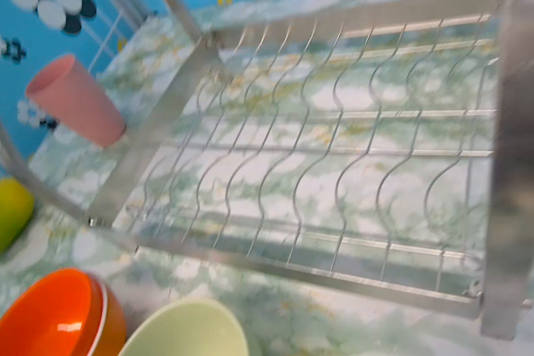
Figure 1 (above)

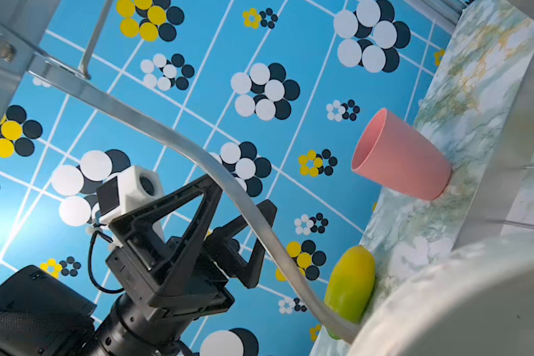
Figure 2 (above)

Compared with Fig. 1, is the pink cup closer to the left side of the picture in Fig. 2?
no
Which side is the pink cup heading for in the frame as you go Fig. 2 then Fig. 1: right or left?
left
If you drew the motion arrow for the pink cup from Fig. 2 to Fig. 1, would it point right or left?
left
